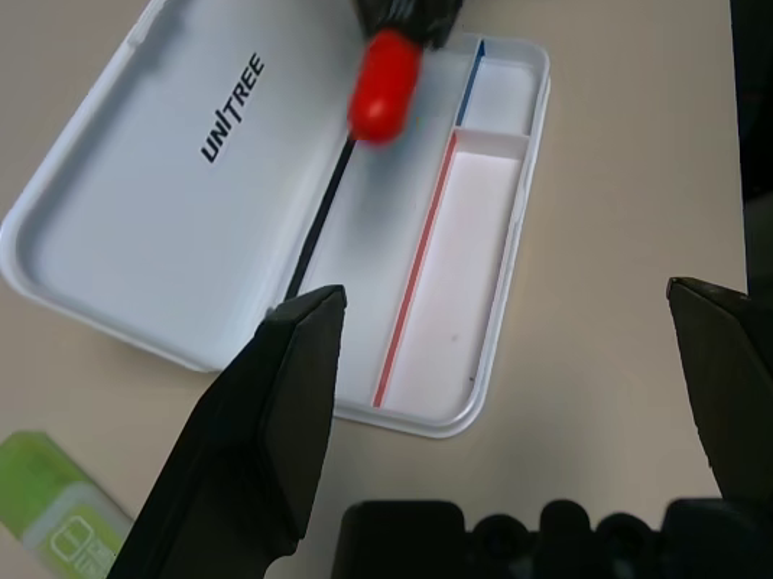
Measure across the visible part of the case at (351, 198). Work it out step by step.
Actual span ≈ 15.5 cm
Edge pixels: (97, 83), (510, 270)
Span in pixels = √((510 - 97)² + (270 - 83)²) = 453 px
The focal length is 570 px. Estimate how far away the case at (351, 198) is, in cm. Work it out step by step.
Depth = focal length · actual span / span in pixels = 570 · 15.5 / 453 = 19.5 cm
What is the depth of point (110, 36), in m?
0.302
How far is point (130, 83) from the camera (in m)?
0.183
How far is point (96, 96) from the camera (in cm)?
17.3
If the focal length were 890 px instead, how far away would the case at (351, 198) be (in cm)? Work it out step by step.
Depth = focal length · actual span / span in pixels = 890 · 15.5 / 453 = 30.5 cm
